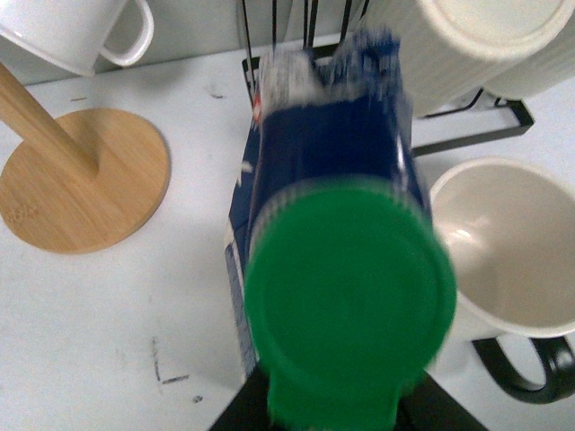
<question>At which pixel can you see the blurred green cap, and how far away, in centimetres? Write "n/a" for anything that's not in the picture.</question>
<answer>(349, 296), 5.5 centimeters</answer>
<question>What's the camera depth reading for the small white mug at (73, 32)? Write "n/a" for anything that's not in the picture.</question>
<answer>~17.4 centimeters.</answer>
